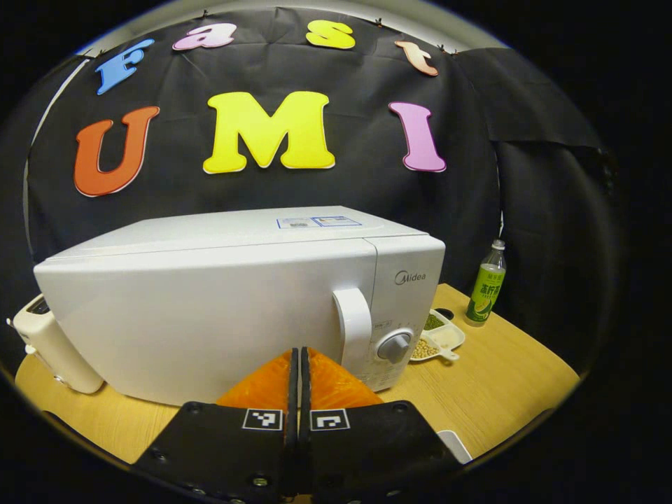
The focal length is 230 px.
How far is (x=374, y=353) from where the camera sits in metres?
0.188

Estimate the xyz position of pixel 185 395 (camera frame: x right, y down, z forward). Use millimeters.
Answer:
(-141, 164, 138)

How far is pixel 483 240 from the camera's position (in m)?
0.663

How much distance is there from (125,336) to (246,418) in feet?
0.461

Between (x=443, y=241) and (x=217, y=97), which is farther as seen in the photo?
(x=443, y=241)

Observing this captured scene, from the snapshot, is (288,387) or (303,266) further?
(303,266)

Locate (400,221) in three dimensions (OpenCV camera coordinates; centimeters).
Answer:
(18.7, -9.8, 61.9)

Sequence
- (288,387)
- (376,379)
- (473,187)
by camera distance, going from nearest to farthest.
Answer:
(288,387), (376,379), (473,187)

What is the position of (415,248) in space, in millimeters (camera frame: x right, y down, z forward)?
(59, -3, 159)

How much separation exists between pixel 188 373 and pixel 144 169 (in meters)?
0.529

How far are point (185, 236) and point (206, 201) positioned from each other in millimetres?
368

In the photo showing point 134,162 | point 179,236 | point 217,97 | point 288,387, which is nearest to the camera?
point 288,387

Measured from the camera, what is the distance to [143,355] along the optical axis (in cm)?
11.2

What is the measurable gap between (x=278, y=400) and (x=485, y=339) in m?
0.437

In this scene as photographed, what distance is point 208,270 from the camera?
0.370 feet

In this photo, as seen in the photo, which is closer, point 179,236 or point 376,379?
point 179,236

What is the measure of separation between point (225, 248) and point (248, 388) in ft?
0.305

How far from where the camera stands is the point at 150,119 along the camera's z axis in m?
0.314

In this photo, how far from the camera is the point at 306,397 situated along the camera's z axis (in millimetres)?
76

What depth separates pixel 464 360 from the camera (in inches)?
11.48

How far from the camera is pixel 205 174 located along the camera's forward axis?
428 millimetres

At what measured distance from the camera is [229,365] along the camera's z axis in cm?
13.8

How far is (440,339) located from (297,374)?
336 millimetres
